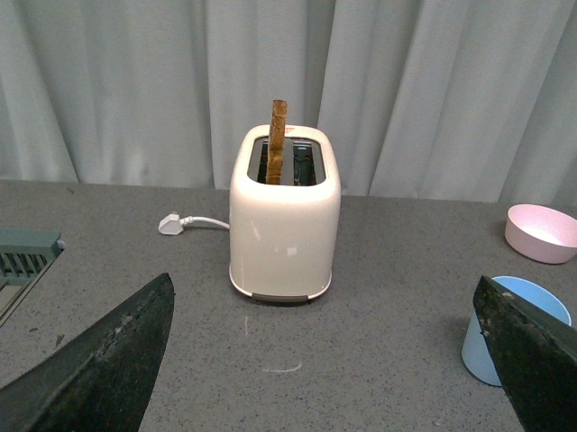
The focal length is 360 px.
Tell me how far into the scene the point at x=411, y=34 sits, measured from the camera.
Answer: Its depth is about 56.5 centimeters.
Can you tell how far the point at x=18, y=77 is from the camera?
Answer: That's 59.3 centimeters.
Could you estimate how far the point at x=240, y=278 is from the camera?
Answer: 45.4 centimeters.
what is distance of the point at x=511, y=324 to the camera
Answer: About 8.4 centimeters from the camera.
